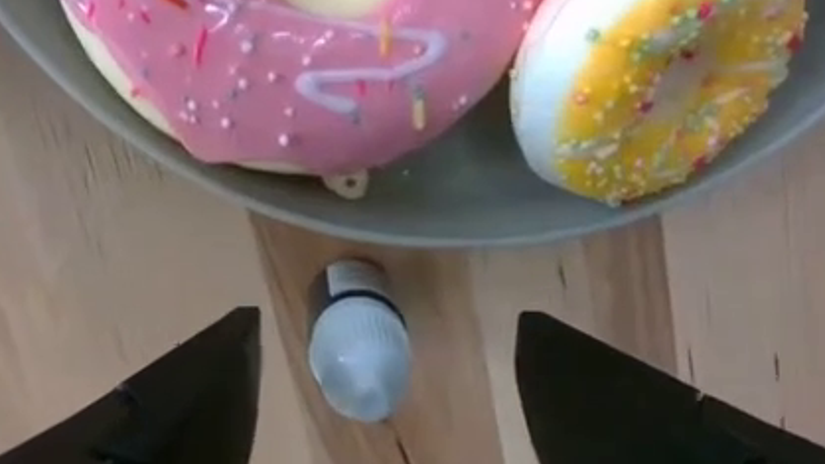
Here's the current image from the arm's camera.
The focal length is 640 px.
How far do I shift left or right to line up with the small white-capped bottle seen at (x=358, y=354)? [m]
0.008 m to the left
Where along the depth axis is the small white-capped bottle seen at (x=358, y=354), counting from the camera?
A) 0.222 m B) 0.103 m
B
